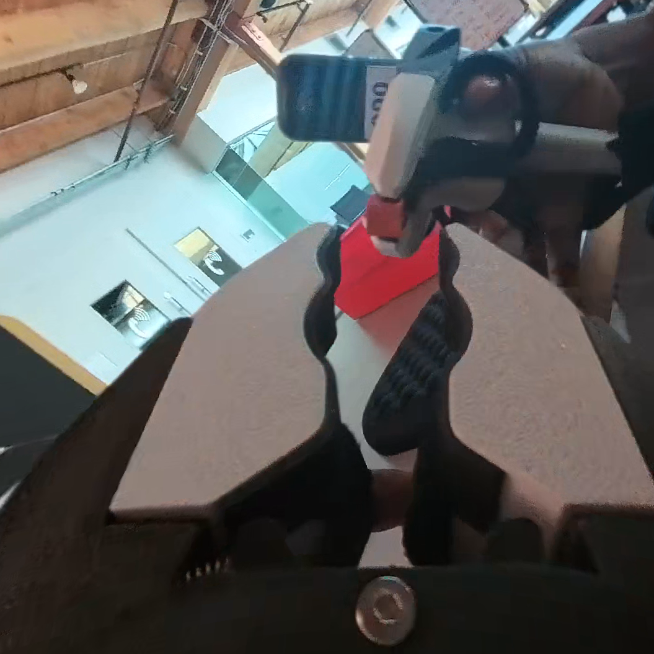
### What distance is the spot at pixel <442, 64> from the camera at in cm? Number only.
17

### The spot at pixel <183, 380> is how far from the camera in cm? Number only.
9

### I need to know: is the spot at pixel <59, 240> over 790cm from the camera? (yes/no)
No

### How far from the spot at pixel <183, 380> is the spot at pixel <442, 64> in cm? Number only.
15

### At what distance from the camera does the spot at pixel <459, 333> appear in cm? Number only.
10

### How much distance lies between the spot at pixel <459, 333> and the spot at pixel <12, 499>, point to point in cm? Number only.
7

